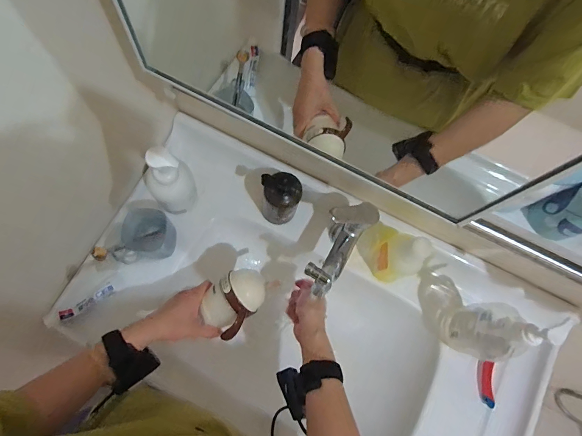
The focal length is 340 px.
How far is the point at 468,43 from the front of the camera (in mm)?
544

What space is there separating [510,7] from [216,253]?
613 millimetres

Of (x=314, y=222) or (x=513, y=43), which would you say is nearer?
(x=513, y=43)

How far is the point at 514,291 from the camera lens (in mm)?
627

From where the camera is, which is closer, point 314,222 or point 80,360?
point 80,360

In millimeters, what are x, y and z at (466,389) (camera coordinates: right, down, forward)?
(301, 299, 626)

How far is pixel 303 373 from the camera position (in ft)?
1.60

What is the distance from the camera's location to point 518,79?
539 millimetres

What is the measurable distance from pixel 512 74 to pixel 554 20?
0.250ft

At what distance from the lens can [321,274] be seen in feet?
1.66

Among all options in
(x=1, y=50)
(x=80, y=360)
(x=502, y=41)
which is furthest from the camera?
(x=502, y=41)

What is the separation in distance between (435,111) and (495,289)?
1.134 feet

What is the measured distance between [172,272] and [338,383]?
360 millimetres

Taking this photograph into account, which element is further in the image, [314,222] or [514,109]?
[314,222]

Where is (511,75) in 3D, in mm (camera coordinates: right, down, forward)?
(325, -212, 544)

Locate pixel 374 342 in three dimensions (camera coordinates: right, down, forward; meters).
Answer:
(0.159, 0.243, 0.681)

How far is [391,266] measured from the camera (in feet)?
1.88

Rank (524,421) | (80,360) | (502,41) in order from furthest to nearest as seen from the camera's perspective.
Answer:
(524,421) > (502,41) > (80,360)

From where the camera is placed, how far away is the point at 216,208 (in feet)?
2.22

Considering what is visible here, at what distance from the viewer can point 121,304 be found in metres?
0.60

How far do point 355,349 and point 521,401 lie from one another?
0.27 metres

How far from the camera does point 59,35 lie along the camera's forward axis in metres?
0.37

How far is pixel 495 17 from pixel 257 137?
403mm
